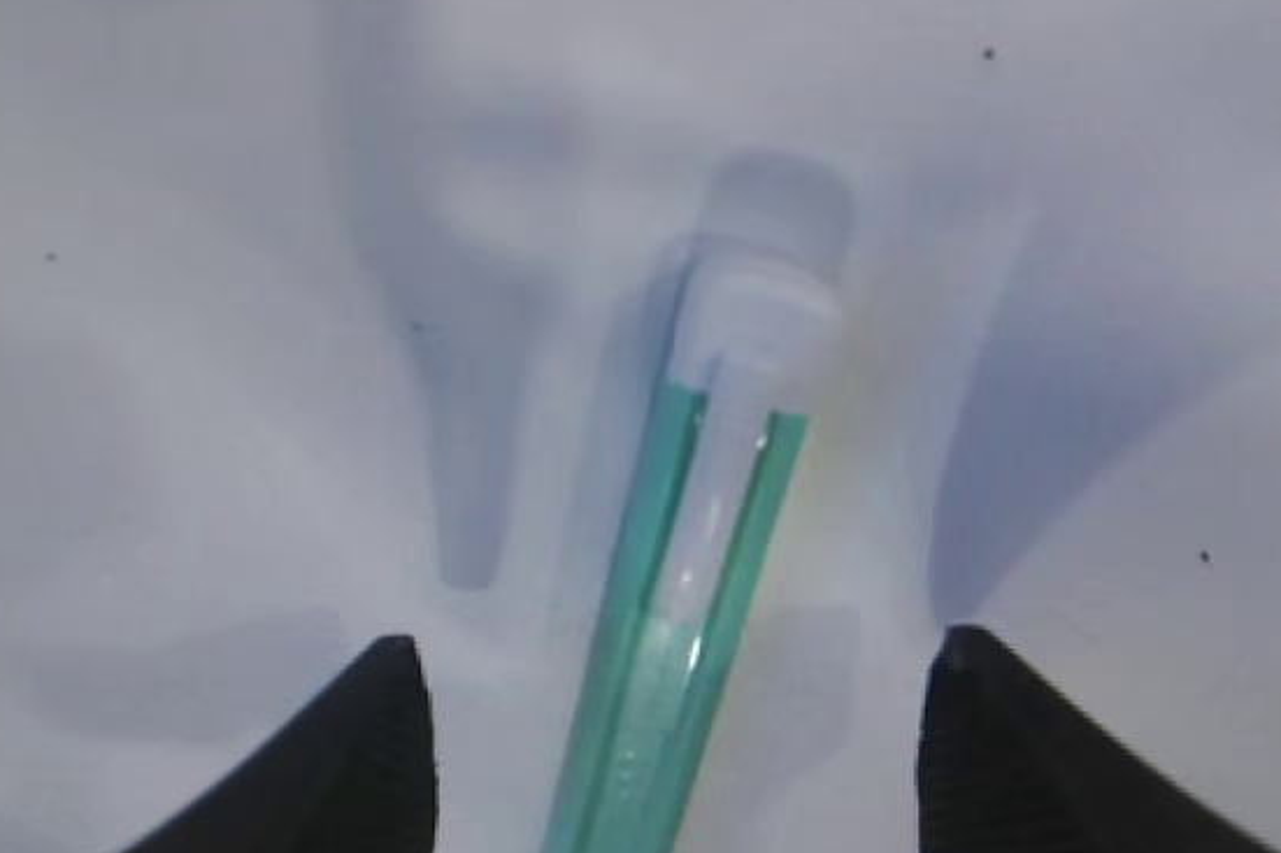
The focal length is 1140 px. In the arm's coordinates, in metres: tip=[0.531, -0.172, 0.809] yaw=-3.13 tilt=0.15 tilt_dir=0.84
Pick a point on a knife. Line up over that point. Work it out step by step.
Knife: at (698, 589)
Where the gripper would land: (668, 658)
Error right in the picture ~ 0.003 m
Error up in the picture ~ 0.011 m
Picture right, in the arm's axes = (cos(yaw), sin(yaw)) = (cos(-3.13), sin(-3.13)) = (-1.000, -0.012)
Picture up, in the arm's axes = (-sin(yaw), cos(yaw)) = (0.012, -1.000)
Move = error right * picture right + error up * picture up = 0.003 * (-1.000, -0.012) + 0.011 * (0.012, -1.000) = (-0.003, -0.011) m
Goal = tip + move = (0.531, -0.172) + (-0.003, -0.011) = (0.528, -0.183) m
Length of the move = sqrt((-0.003)**2 + (-0.011)**2) = 0.011 m
Lined up to begin with (within 0.02 m)? 0.011 < 0.02, so yes
